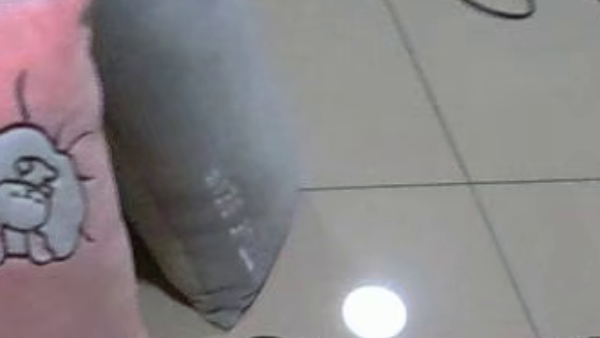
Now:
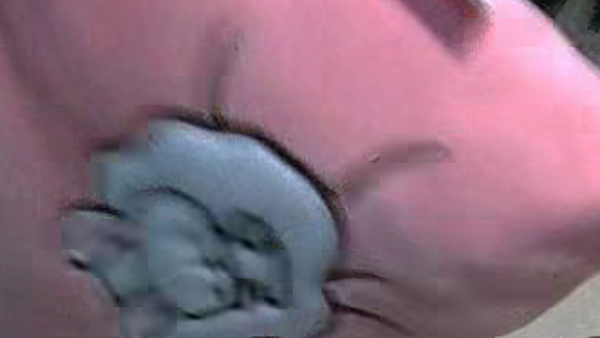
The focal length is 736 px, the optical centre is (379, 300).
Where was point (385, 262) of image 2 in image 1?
moved
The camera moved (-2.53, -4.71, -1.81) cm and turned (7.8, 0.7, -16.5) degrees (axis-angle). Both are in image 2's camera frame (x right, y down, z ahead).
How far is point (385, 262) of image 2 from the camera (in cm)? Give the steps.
In image 1: it moved, so can't triangulate
Estimated depth ~ 20.6 cm
